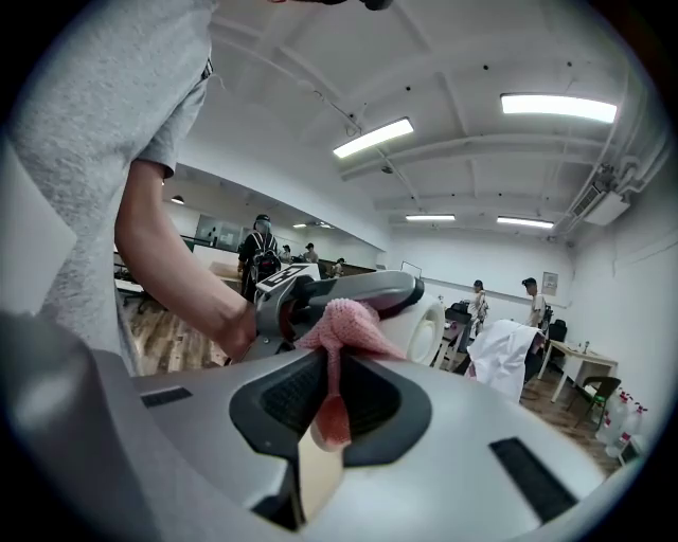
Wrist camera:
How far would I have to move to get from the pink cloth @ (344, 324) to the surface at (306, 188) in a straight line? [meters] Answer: 3.69 metres
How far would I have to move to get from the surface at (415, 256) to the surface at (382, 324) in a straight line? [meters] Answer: 5.44 metres
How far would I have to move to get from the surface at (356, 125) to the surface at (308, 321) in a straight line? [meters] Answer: 2.64 metres
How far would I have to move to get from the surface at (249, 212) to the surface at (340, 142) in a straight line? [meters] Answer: 3.39 metres
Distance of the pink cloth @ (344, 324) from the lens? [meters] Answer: 0.10 metres
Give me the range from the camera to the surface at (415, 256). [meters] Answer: 4.91 metres
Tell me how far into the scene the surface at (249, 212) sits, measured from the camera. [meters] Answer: 4.45 metres
